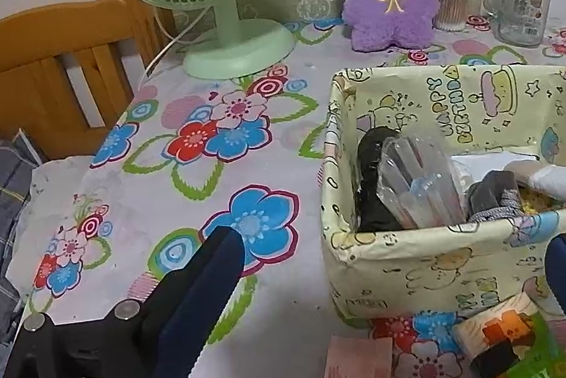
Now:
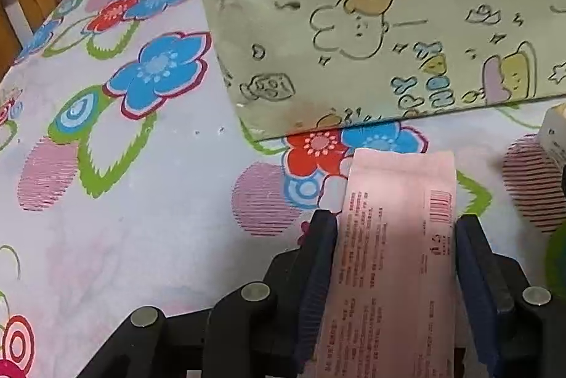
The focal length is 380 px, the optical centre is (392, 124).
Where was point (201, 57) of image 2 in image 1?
[291, 224]
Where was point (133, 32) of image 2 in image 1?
[219, 174]
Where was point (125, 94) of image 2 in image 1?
hidden
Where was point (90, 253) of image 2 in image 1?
out of view
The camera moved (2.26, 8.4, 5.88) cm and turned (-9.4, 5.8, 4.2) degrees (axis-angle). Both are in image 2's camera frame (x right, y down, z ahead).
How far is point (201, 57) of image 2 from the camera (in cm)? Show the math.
Same point in image 1: (291, 224)
Lens distortion: too large to triangulate
Estimated depth ≈ 22.9 cm
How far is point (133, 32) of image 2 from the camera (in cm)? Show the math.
Same point in image 1: (219, 174)
Lens distortion: too large to triangulate
Estimated depth ≈ 25.7 cm
